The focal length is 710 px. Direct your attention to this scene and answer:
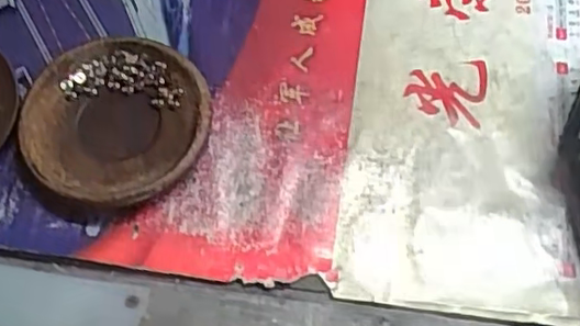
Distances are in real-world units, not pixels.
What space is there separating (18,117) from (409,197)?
0.776 feet

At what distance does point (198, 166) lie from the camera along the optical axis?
417 mm

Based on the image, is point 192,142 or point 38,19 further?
point 38,19

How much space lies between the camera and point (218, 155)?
42.5 cm

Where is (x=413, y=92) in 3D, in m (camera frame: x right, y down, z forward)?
(0.078, -0.044, 0.441)

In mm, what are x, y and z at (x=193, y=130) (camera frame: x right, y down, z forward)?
(-57, -20, 419)

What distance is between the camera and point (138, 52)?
43.8cm

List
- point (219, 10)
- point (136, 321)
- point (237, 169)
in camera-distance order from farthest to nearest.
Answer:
1. point (219, 10)
2. point (237, 169)
3. point (136, 321)

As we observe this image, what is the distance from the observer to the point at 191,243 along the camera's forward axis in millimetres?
402

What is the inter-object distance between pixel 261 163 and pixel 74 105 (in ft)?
0.396

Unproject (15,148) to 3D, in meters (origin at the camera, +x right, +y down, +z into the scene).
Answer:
(-0.160, -0.008, 0.415)

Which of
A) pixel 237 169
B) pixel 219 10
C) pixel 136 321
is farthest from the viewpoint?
pixel 219 10

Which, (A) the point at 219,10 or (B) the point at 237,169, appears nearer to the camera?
(B) the point at 237,169

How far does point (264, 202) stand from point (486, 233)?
0.129m

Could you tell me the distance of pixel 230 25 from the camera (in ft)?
1.511

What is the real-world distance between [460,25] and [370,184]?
0.131m

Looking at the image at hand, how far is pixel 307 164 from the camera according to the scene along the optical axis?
0.419 metres

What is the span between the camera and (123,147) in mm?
424

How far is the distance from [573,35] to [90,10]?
32.1 cm

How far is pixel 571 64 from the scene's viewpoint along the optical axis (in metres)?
0.449

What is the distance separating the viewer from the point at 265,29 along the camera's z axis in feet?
1.513

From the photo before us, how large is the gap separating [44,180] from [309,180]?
15.2 cm
